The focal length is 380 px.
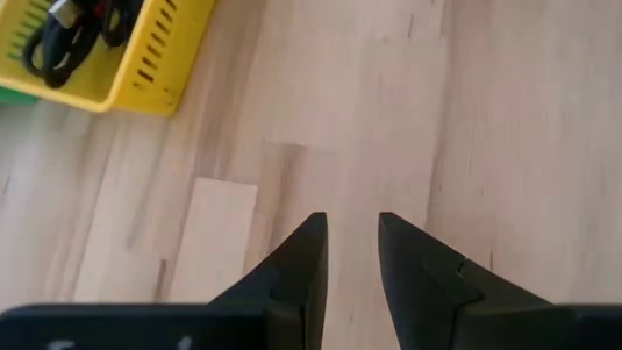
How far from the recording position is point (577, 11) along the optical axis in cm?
17.8

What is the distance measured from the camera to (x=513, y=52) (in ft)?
0.60

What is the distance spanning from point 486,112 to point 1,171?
0.33 meters

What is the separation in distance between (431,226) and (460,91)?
0.07 meters

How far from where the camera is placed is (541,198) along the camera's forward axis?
0.556ft

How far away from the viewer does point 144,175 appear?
0.24 metres

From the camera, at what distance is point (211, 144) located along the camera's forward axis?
0.749 feet

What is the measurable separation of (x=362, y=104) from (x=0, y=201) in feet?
0.88

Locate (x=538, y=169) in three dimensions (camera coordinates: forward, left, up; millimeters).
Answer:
(172, -106, 3)

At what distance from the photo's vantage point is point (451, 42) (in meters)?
0.19

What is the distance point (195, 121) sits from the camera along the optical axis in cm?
23.5

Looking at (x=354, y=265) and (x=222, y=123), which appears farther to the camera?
(x=222, y=123)

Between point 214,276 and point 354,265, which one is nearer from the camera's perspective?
point 354,265

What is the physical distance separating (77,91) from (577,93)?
281 mm

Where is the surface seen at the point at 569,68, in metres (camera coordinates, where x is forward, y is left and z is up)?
(0.175, -0.124, 0.051)

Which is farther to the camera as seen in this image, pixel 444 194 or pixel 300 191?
pixel 300 191

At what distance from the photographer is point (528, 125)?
6.93 inches

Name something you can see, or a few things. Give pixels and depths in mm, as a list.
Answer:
- yellow basket (155,70): 208 mm
